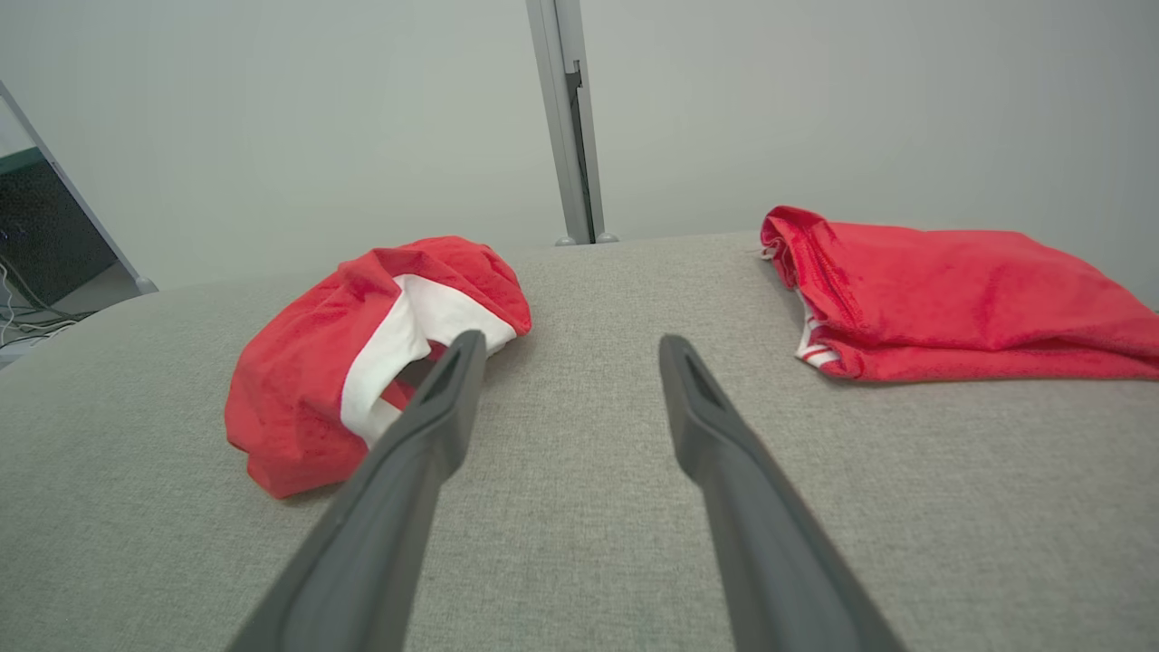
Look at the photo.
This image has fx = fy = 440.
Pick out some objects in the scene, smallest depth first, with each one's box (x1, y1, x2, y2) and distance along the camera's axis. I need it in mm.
red cloth: [225, 236, 532, 498]; 198 mm
red cloth: [761, 206, 1159, 381]; 250 mm

